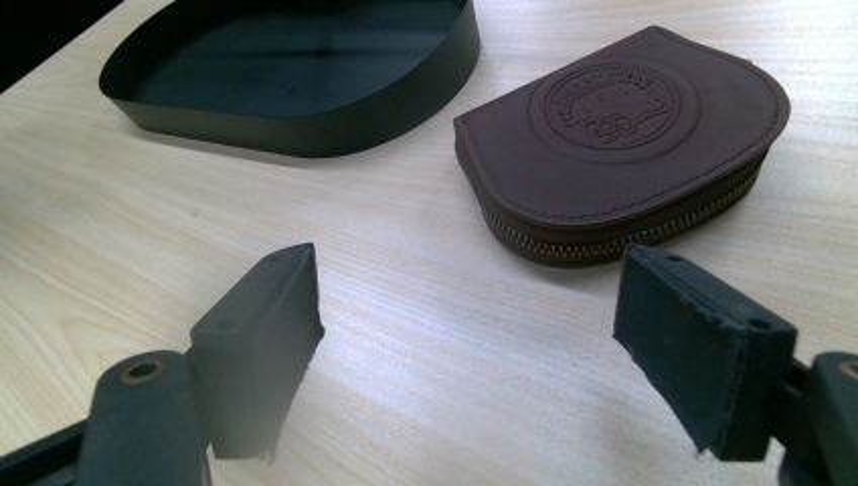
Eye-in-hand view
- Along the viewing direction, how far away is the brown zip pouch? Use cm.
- 15.0 cm
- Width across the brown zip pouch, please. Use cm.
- 11.0 cm
